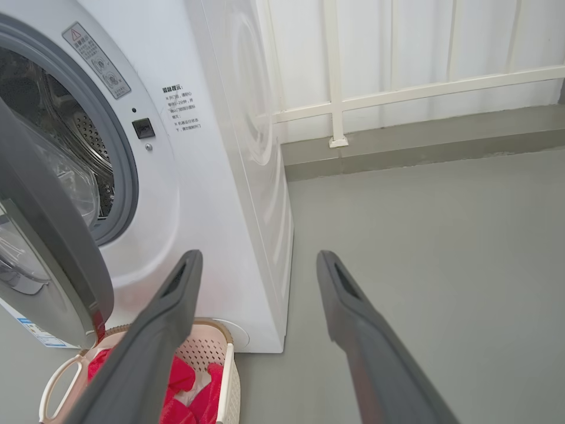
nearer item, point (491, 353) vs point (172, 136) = Point (172, 136).
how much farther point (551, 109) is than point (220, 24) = 812 millimetres.
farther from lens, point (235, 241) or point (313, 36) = Point (313, 36).
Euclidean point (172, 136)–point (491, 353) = 587 millimetres.
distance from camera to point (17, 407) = 521 millimetres.
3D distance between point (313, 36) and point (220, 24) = 845 millimetres.
